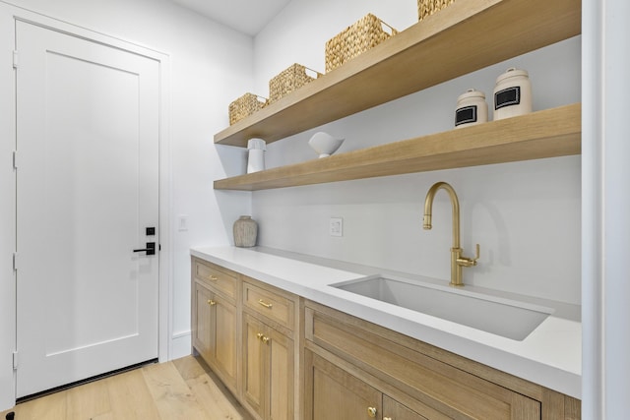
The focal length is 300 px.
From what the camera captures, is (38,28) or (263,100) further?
(263,100)

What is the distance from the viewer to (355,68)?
1311 mm

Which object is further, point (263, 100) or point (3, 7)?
point (263, 100)

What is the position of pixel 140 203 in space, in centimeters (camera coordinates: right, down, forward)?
(-126, -5, 218)

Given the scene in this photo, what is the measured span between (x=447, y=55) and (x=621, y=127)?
0.95 m

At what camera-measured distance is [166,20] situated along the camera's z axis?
2.30 metres

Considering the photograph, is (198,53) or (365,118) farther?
(198,53)

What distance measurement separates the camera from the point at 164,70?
89.8 inches

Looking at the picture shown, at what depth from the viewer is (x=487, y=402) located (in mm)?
684

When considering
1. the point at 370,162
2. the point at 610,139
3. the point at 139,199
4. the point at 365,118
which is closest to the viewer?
the point at 610,139

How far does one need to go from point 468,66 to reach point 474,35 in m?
0.20

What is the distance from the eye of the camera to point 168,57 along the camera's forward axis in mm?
2301

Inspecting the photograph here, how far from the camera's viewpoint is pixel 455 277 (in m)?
1.22

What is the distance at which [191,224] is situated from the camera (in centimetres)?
241

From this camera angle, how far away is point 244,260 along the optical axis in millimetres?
1799

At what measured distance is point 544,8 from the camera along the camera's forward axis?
89 cm

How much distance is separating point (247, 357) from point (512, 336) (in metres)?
1.22

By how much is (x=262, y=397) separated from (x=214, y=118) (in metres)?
2.09

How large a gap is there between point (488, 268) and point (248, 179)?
4.95 feet

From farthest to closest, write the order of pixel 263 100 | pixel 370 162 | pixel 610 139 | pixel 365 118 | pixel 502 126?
1. pixel 263 100
2. pixel 365 118
3. pixel 370 162
4. pixel 502 126
5. pixel 610 139

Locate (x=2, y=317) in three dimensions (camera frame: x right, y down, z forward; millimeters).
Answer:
(-1787, 614, 1724)

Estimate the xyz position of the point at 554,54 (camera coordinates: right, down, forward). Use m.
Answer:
(0.83, -0.54, 1.04)

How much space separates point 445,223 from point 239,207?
183 centimetres
